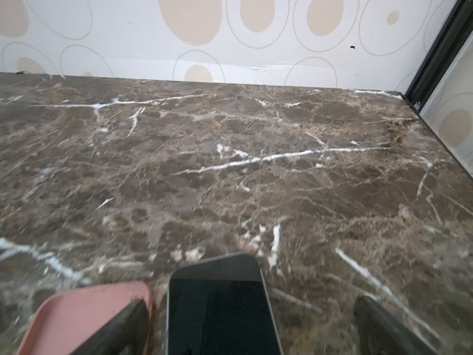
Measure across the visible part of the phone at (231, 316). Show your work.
Actual size ≈ 7.2 cm
Endpoints: (167, 316), (272, 316)
Apparent size = 272 − 167 = 105 px
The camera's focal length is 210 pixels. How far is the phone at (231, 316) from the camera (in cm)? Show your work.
Distance from the camera = focal length × actual size ÷ apparent size = 210 × 7.2 ÷ 105 = 14.4 cm
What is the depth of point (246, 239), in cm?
19.2
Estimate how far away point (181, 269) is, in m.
0.166
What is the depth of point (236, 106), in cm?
33.6
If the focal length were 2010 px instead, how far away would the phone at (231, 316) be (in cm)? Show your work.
Distance from the camera = focal length × actual size ÷ apparent size = 2010 × 7.2 ÷ 105 = 137.8 cm
